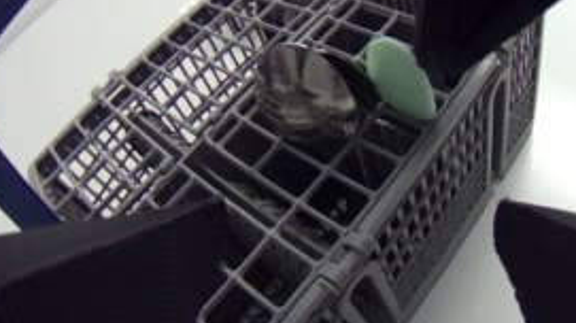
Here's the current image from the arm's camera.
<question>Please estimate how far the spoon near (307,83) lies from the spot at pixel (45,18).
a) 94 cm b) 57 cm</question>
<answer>b</answer>
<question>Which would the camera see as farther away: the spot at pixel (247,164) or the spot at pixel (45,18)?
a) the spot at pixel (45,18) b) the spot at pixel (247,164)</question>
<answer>a</answer>
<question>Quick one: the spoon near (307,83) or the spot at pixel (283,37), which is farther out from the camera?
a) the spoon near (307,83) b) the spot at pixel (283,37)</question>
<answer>b</answer>
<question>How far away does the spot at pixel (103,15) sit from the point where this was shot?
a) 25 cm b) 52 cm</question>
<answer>b</answer>
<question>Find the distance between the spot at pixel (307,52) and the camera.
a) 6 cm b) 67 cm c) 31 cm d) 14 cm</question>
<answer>d</answer>
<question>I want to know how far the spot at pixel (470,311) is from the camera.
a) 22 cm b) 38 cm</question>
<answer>a</answer>
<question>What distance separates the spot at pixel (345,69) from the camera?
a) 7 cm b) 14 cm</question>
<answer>b</answer>
